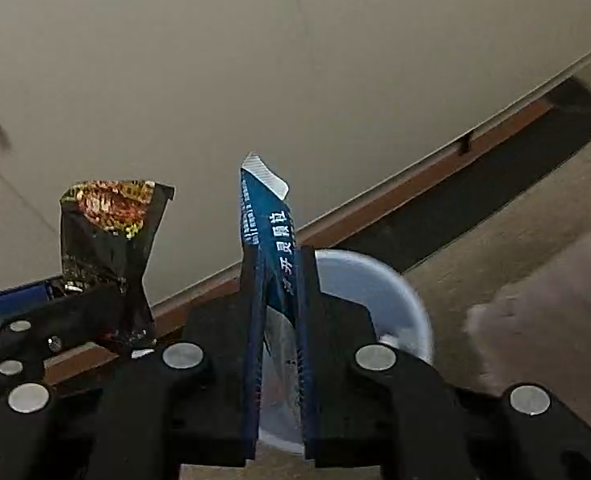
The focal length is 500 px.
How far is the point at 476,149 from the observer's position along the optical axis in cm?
92.6

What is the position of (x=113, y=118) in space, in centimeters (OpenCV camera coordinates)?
(-19.1, -12.2, 48.6)

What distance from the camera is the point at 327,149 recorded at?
27.66 inches

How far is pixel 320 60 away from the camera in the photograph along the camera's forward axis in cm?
55.9

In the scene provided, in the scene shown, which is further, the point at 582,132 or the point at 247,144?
the point at 582,132

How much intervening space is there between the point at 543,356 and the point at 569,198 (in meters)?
0.622

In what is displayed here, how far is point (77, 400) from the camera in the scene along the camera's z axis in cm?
7.6

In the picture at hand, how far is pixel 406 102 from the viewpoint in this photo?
2.316ft

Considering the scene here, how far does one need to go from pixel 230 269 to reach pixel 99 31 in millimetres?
503

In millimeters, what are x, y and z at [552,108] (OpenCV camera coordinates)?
(557, -258, 942)

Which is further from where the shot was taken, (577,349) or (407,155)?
(407,155)

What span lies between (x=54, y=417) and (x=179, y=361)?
23 mm

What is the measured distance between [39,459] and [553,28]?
0.947m

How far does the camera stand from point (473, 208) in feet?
2.878

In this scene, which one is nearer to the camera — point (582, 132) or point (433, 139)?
point (433, 139)

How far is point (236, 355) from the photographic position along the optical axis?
87 mm

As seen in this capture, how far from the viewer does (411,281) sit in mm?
838

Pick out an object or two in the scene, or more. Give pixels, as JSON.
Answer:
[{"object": "blue wrapper", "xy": [273, 260]}]
